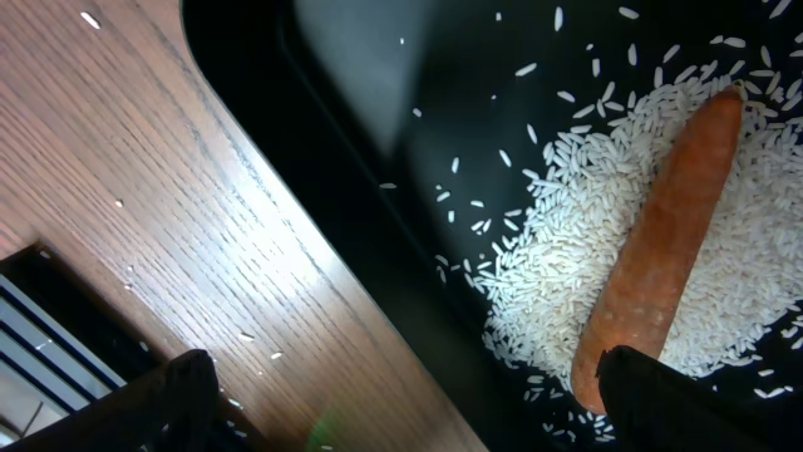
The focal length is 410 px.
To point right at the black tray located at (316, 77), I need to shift 3 cm left and 6 cm up.
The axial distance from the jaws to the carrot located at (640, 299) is 5 cm.
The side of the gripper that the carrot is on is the right.
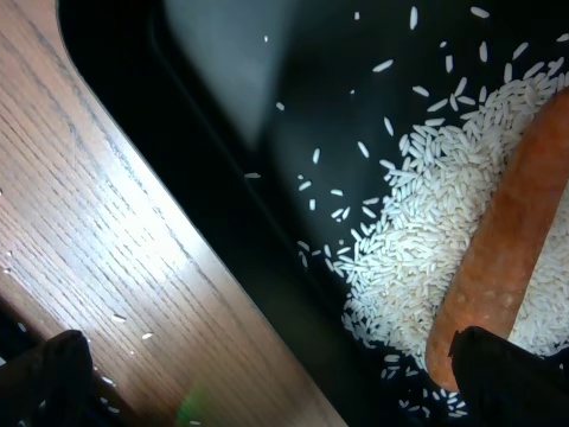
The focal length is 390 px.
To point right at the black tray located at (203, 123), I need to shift 2 cm left and 4 cm up.
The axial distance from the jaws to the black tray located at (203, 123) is 8 cm.
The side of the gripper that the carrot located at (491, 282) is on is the right.
